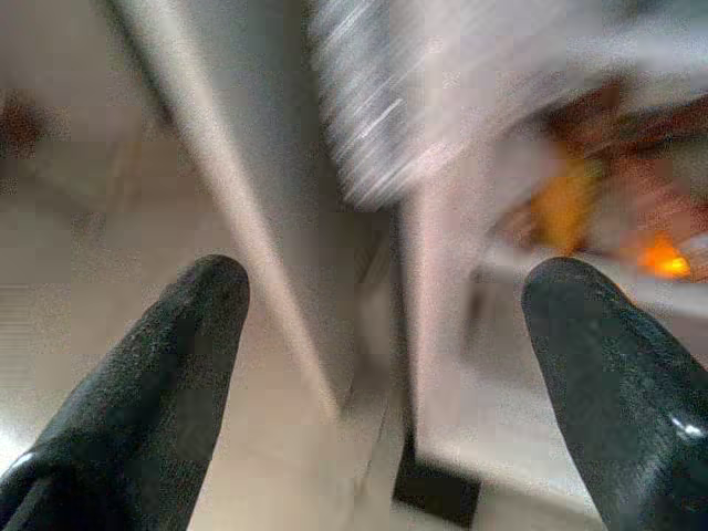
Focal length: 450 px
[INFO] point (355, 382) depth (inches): 29
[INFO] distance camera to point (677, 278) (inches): 15
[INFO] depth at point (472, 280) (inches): 17
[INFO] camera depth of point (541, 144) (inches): 15
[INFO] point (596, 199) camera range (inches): 15
